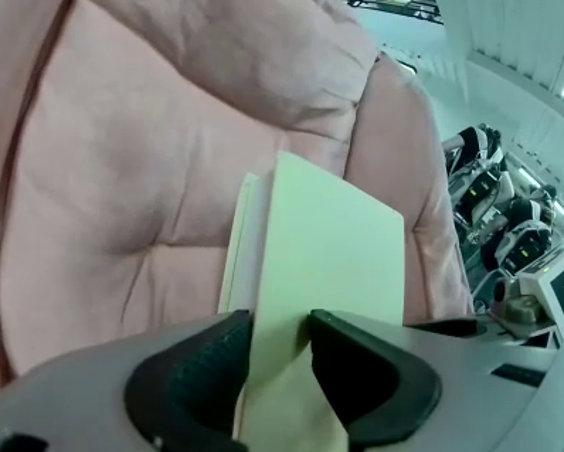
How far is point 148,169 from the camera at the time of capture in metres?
0.128

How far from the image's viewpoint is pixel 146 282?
0.151 metres

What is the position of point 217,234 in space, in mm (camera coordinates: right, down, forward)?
(-59, 8, 190)

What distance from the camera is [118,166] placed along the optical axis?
4.40 inches

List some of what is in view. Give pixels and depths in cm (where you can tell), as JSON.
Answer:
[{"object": "book", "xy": [335, 244]}, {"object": "quilt", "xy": [108, 129], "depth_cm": 10.1}]

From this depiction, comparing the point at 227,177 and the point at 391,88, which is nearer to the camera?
the point at 227,177

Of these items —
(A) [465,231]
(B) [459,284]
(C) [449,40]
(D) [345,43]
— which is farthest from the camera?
(C) [449,40]

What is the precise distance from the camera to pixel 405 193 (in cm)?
27.1

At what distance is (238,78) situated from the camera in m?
0.160

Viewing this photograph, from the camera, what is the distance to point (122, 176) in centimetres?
11.5

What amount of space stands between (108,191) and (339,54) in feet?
0.855

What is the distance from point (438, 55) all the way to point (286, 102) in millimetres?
4252

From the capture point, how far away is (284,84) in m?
0.181

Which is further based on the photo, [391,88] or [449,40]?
[449,40]

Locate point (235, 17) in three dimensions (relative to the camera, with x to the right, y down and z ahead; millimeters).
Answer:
(-36, -162, 121)

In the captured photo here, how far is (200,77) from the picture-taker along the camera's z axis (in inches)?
5.78

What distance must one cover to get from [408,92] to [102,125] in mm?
401

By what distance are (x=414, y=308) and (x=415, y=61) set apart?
4837 millimetres
